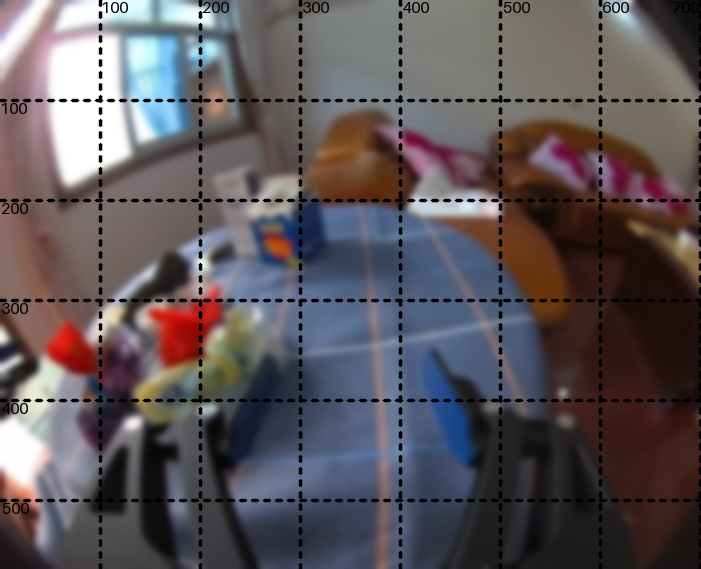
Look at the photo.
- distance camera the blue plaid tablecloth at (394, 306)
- 9.7 in.
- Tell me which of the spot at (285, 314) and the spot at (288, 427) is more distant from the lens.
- The spot at (285, 314).
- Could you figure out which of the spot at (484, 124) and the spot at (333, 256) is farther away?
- The spot at (484, 124).
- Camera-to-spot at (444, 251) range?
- 12.1 in.
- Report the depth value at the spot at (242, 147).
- 76.9 in.
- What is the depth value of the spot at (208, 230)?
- 68.4 in.
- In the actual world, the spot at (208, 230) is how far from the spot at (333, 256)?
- 68.4 in.
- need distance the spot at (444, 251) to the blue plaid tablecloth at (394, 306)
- 4.5 in.
